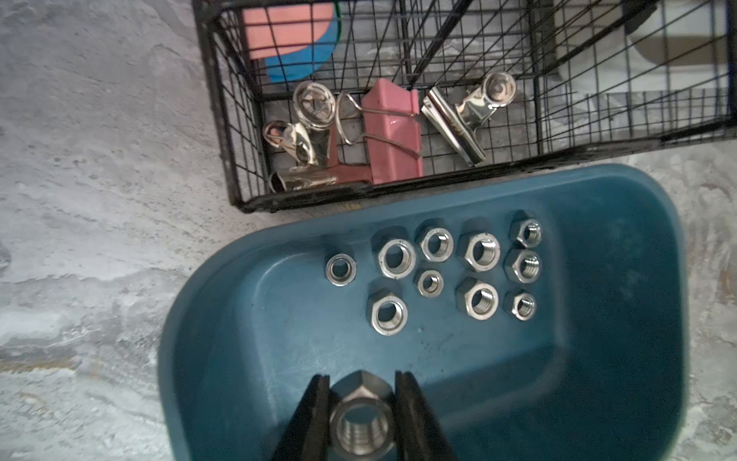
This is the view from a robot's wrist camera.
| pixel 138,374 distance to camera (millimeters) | 148 |
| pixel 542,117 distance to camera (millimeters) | 177 |
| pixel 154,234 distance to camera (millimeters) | 144 |
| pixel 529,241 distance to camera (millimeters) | 177 |
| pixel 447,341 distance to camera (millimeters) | 178 |
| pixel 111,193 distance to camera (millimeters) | 138 |
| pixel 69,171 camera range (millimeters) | 134 |
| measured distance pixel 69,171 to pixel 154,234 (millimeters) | 49 |
